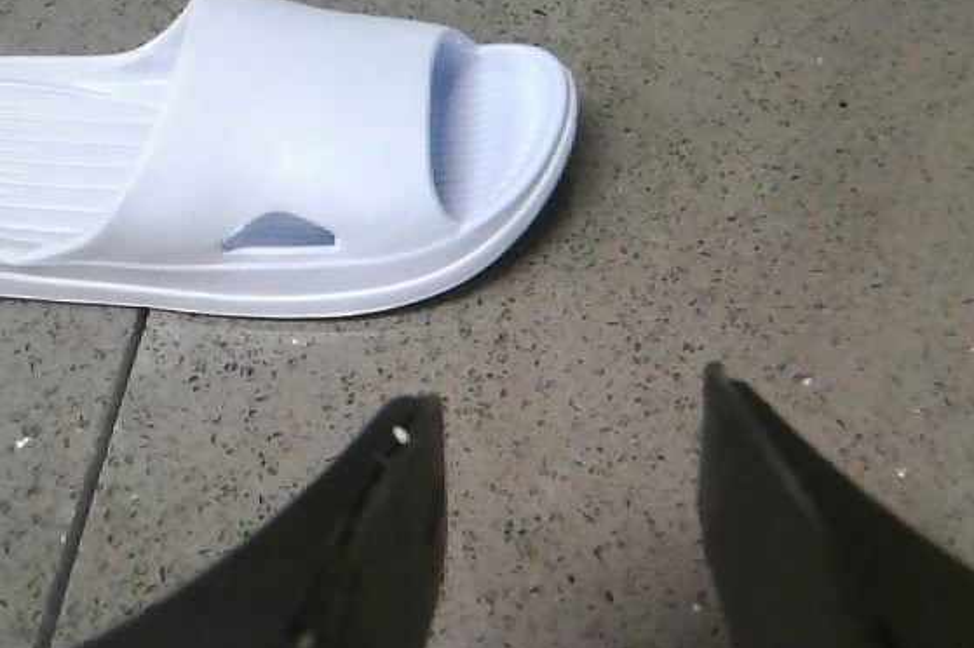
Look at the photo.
The forward distance from the fingertips along the gripper's axis to the slipper near 284,159 is 5.4 in.
In this image, the slipper near 284,159 sits on the gripper's left.
